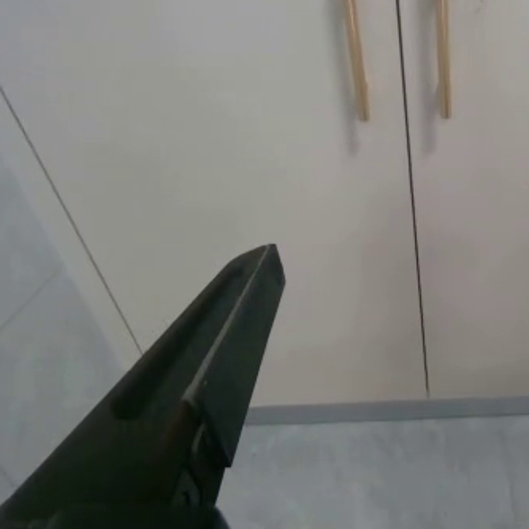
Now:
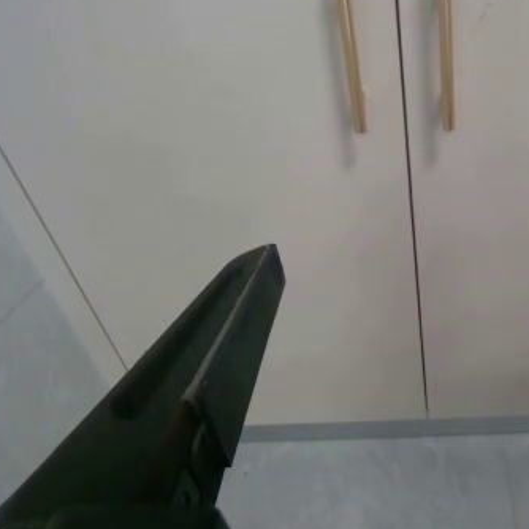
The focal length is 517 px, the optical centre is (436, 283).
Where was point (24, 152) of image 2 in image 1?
[48, 142]
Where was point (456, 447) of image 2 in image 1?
[457, 430]
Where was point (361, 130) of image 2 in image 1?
[365, 118]
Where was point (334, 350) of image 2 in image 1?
[339, 333]
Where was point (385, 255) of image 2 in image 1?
[387, 239]
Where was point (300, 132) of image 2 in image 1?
[306, 121]
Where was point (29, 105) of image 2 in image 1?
[54, 97]
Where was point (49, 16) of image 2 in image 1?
[75, 14]
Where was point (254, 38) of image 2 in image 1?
[264, 33]
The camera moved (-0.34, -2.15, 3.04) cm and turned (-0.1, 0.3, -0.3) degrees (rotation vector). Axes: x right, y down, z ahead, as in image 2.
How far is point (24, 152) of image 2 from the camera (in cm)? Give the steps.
Same point in image 1: (48, 142)
Lens distortion: too large to triangulate
Depth by eye ≈ 48.9 cm
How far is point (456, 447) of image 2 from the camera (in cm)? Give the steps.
Same point in image 1: (457, 430)
Lens distortion: small
With the camera's turn undone = (457, 430) rotated by (0.1, -0.3, 0.3) degrees = (454, 429)
Shift in y = 429 − 447 = -18 px
Pixels from centre = 429 − 283 = 146 px
Depth = (focal length × move down − pixels from centre × move ahead) / shift = (517 × (-2.15) − 146 × 3.04) / (-18) = (-1111.55 − 443.84) / (-18) = -1555.39 / (-18) = 86.4 cm
